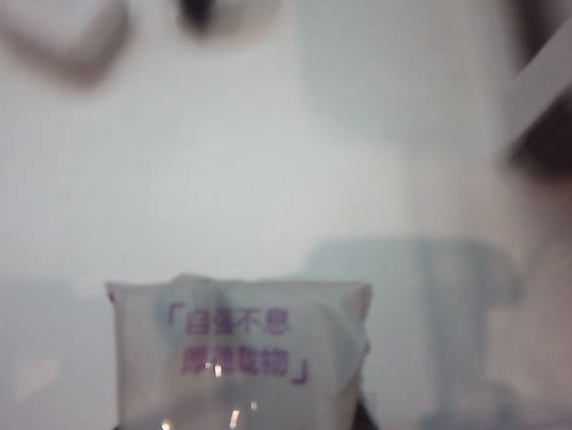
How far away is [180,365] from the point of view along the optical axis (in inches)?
3.12

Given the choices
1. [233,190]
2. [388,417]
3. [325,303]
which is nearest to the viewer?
[325,303]

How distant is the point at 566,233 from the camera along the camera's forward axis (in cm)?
18.3

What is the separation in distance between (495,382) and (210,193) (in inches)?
5.39

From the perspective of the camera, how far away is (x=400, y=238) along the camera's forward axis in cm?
18.4

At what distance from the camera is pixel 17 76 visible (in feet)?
0.692

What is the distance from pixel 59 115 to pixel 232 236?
9.8 cm

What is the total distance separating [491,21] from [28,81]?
21.9cm

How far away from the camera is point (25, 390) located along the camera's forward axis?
0.171 meters

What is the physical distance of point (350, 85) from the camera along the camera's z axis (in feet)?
0.674

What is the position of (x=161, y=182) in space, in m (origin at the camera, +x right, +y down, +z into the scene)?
(-0.054, -0.014, 0.194)

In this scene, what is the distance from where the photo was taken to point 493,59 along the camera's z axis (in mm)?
198

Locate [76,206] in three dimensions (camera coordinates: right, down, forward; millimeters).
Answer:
(-90, -4, 192)

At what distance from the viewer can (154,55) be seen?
0.212m

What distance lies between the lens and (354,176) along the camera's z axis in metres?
0.193

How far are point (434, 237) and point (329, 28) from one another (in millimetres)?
113

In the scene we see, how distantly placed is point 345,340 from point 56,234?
0.499 ft

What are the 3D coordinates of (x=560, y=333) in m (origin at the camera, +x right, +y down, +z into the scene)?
(0.108, 0.047, 0.171)

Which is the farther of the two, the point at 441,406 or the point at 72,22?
the point at 72,22

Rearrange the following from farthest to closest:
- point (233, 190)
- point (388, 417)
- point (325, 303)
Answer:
point (233, 190) → point (388, 417) → point (325, 303)

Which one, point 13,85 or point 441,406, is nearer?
point 441,406

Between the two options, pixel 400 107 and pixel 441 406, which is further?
pixel 400 107

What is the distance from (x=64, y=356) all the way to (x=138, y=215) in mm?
61
